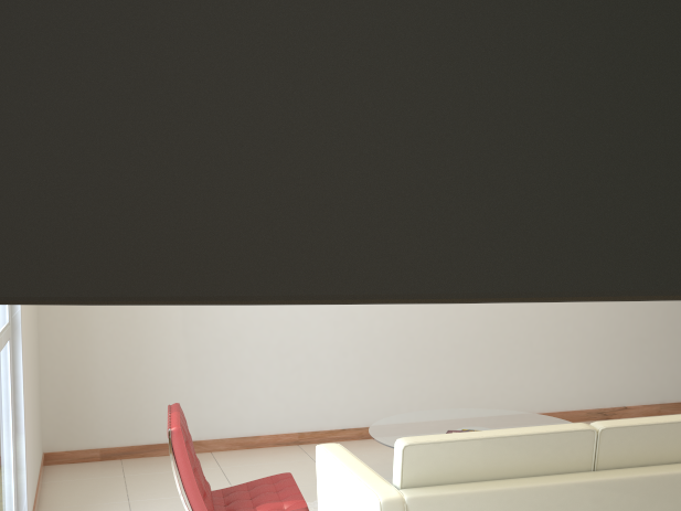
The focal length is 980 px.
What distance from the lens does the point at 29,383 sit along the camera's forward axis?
5.89 meters

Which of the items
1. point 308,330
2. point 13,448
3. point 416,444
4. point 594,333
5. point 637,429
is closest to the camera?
point 416,444

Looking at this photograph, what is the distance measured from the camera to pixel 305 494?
6.42 m

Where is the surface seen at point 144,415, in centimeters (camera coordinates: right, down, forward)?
(-153, 125, 758)

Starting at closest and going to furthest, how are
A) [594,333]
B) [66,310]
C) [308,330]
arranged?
[66,310], [308,330], [594,333]

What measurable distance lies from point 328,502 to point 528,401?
4.40m

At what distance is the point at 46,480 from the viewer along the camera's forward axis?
693cm

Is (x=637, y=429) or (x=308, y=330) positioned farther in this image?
(x=308, y=330)

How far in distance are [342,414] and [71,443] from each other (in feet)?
7.07

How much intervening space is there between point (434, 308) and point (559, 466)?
4354 mm

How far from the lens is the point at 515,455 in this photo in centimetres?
378

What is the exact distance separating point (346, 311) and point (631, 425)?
14.0 feet

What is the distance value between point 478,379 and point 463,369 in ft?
0.52

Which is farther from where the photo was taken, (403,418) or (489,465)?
(403,418)

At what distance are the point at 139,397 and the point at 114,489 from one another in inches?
40.9

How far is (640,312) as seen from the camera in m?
8.68

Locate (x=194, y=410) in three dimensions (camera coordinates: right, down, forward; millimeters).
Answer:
(-1147, 1214, 7684)

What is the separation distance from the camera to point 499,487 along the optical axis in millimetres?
3705

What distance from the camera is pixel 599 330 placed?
8577mm

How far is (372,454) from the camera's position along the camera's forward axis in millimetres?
7521

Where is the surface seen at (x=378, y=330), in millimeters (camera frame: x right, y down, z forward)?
(299, 610, 8065)

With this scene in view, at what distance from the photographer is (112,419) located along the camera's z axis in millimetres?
7519

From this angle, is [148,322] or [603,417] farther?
[603,417]
